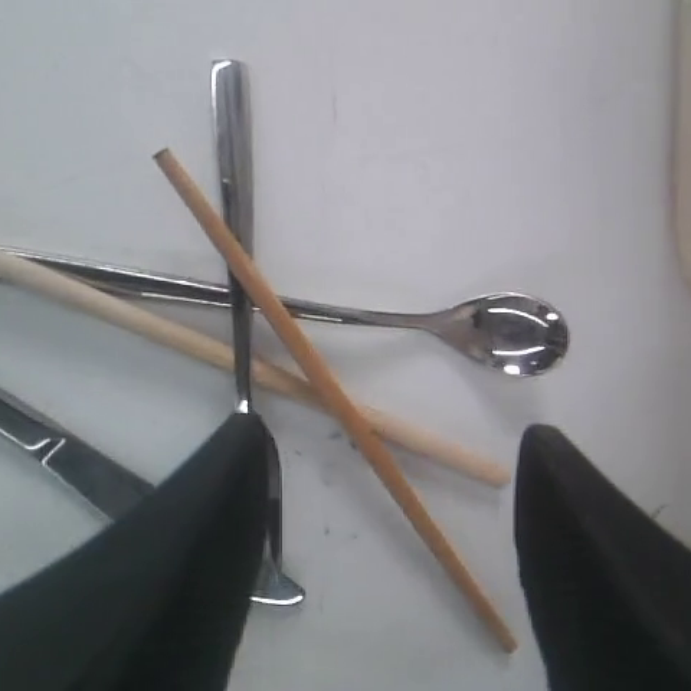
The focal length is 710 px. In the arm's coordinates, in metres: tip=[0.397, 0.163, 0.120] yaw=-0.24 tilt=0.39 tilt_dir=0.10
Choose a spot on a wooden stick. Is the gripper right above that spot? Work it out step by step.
Wooden stick: pixel (245, 272)
Where the gripper would land: (267, 336)
Error right in the image ≈ -0.007 m
Error up in the image ≈ 0.022 m
Image right, in the arm's axes = (cos(yaw), sin(yaw)) = (cos(-0.24), sin(-0.24)) = (0.971, -0.238)
Image up, in the arm's axes = (-sin(yaw), cos(yaw)) = (0.238, 0.971)
Move = error right × image right + error up × image up = -0.007 × (0.971, -0.238) + 0.022 × (0.238, 0.971) = (-0.002, 0.023) m
New position = tip + move = (0.397, 0.163) + (-0.002, 0.023) = (0.395, 0.186) m
Length of the move = √((-0.002)² + 0.023²) = 0.023 m
Lined up (within 0.02 m)? 0.023 ≥ 0.02, so no
